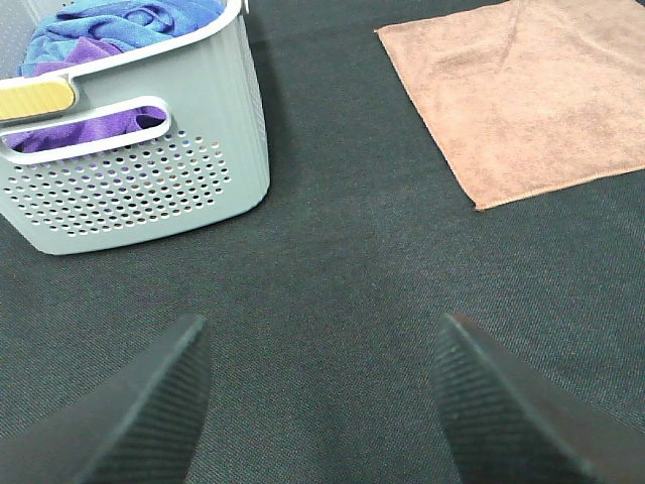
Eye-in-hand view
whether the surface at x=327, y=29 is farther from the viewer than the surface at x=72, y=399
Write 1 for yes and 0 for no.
1
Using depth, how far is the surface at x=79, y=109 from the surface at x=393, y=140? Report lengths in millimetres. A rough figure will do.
I get 298 mm.
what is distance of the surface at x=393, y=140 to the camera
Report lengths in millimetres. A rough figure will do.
It's about 516 mm away.
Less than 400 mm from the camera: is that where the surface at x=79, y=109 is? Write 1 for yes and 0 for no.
1
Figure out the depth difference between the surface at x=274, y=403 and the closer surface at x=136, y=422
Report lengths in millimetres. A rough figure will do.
Something like 277 mm.
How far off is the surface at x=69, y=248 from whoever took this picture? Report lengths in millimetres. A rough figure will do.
Close to 439 mm.
